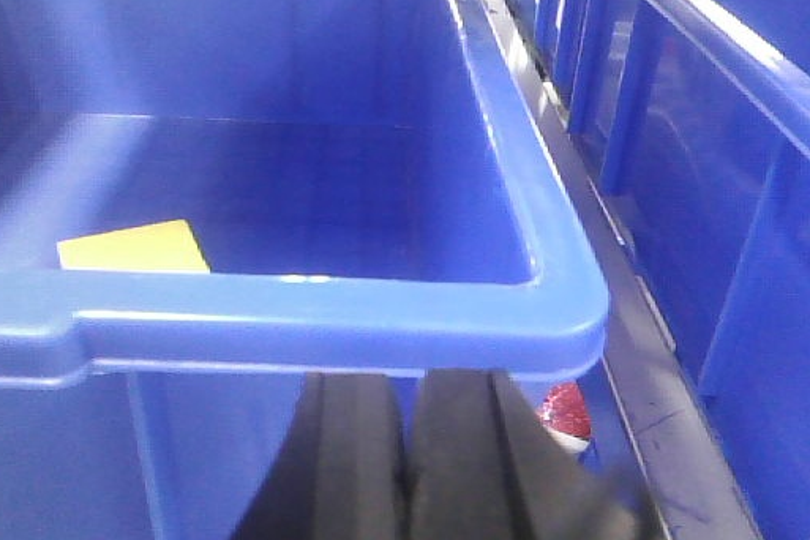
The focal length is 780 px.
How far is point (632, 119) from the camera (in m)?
0.50
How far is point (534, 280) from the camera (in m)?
0.17
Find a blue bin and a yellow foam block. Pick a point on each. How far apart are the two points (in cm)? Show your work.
Blue bin: pixel (742, 128), depth ≈ 34.5 cm
Yellow foam block: pixel (160, 247), depth ≈ 36.3 cm
Offset in the image plane ≈ 26.7 cm
Depth offset = 36.3 - 34.5 = 1.8 cm
Straight-line distance = √(offset in the image plane² + depth offset²) = √(26.7² + 1.8²) = 26.8 cm
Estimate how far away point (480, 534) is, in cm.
7.6
